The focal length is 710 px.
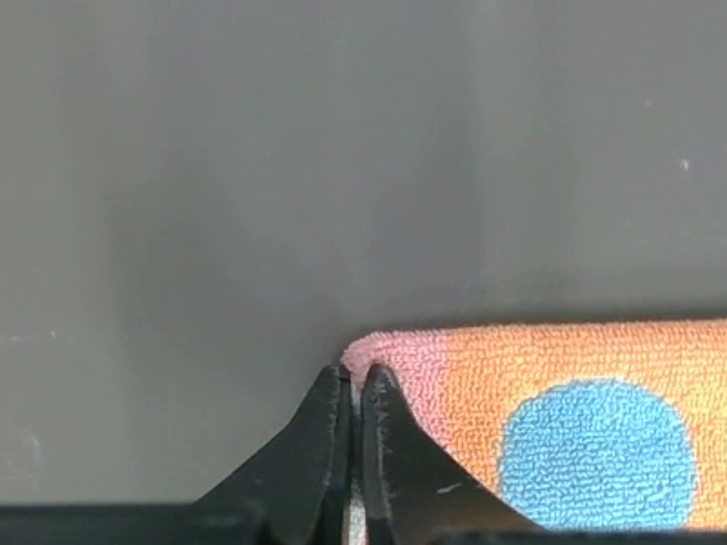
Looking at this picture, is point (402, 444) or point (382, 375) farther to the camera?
point (382, 375)

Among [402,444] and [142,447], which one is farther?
[142,447]

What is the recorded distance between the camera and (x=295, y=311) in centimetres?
14.8

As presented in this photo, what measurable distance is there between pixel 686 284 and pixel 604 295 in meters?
0.019

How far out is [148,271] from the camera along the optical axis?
0.144 metres

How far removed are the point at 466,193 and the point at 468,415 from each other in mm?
46

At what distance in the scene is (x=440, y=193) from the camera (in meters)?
0.149

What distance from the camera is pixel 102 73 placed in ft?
0.457

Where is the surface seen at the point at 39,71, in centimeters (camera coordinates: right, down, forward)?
(-6.4, -3.9, 13.8)

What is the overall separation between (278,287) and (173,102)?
0.043m

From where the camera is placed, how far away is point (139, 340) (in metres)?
0.146

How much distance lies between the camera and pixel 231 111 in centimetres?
14.3

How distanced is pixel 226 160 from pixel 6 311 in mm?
54

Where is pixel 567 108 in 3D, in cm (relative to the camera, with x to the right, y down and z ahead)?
(4.3, -3.4, 14.9)

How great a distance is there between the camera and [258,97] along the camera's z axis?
143 millimetres

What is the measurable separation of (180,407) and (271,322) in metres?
0.026

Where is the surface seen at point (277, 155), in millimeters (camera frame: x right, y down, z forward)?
(-18, -24, 144)

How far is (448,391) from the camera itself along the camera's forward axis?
149 millimetres

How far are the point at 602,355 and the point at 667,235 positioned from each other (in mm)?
30

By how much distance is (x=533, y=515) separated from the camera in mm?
151
